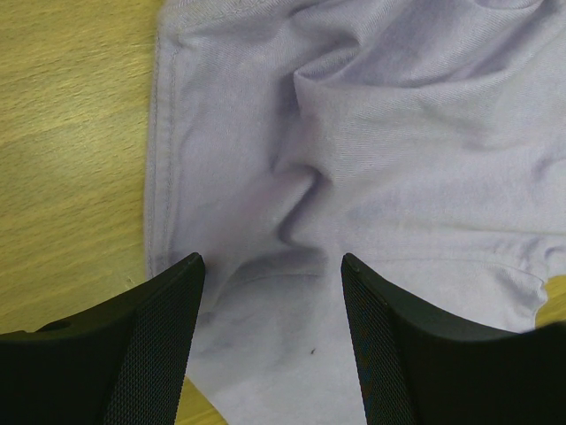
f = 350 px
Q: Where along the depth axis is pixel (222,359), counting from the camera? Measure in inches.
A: Its depth is about 7.2 inches.
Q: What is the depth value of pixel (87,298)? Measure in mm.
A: 161 millimeters from the camera.
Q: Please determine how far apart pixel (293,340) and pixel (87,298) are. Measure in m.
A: Straight line: 0.106 meters.
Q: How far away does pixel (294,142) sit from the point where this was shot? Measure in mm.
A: Roughly 156 millimeters from the viewpoint.
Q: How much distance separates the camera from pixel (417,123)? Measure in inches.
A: 6.2 inches from the camera.
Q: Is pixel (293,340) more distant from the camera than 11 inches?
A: no
